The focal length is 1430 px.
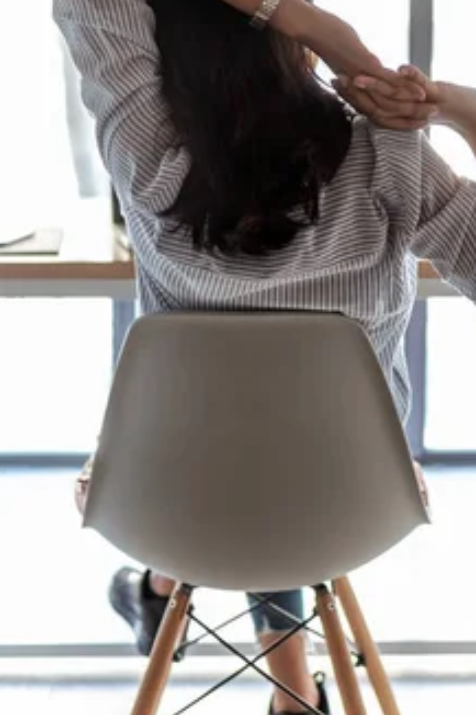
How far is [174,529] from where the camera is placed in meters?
1.67

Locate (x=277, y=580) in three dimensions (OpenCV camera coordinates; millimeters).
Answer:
(47, 264, 1689)

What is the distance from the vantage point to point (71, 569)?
122 inches

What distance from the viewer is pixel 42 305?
13.6ft

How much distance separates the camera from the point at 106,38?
1606mm

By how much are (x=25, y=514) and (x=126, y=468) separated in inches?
76.1

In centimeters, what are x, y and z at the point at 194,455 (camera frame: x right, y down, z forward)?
(-5, 11, 160)

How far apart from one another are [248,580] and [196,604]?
47.5 inches

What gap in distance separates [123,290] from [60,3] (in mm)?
517

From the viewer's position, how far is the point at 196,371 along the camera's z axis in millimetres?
1551

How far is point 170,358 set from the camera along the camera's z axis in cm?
156

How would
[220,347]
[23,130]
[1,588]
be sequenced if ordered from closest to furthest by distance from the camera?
[220,347] → [1,588] → [23,130]

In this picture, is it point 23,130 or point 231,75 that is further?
point 23,130

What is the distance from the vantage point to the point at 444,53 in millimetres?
3956

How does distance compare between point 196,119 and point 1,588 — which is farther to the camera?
point 1,588

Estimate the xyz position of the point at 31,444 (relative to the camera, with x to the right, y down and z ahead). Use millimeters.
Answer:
(-598, 252, 4153)

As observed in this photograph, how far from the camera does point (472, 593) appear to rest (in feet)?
9.66

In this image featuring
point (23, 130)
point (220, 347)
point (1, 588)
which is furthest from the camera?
point (23, 130)

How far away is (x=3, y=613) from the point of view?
9.29 ft

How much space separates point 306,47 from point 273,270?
0.83ft

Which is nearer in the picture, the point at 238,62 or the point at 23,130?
the point at 238,62

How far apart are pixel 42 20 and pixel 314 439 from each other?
264cm

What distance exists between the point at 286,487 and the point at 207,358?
184 mm
